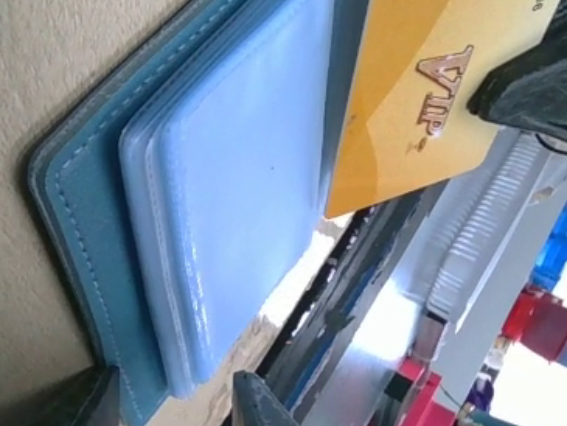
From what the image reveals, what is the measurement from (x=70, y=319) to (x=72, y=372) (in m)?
0.015

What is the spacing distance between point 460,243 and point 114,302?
60.9 centimetres

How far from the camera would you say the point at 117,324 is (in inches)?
5.10

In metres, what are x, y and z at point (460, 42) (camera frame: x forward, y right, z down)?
(0.162, 0.040, -0.038)

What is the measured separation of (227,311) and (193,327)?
16 millimetres

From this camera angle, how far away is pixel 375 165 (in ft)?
0.591

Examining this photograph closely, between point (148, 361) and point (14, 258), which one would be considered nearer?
point (14, 258)

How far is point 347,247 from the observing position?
30.5cm

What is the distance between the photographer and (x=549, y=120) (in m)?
0.191

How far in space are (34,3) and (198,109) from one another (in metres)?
0.031

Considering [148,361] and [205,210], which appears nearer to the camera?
[205,210]

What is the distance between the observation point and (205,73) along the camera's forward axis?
10.9 centimetres

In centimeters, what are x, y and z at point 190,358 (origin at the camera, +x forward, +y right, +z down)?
(15.0, -2.2, 3.3)

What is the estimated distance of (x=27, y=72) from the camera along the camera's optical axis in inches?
3.46

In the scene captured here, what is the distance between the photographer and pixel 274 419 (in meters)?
0.107

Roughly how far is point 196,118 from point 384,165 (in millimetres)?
84

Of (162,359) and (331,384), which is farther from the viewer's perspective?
(331,384)

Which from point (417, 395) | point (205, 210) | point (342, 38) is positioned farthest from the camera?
point (417, 395)

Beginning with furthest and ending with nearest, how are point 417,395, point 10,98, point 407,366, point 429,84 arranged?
point 417,395 → point 407,366 → point 429,84 → point 10,98

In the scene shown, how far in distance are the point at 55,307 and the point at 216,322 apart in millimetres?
44

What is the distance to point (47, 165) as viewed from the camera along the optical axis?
95 mm

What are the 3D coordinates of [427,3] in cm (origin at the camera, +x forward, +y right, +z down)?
(14.8, 2.9, -4.3)

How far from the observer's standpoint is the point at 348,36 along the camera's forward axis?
14.7cm
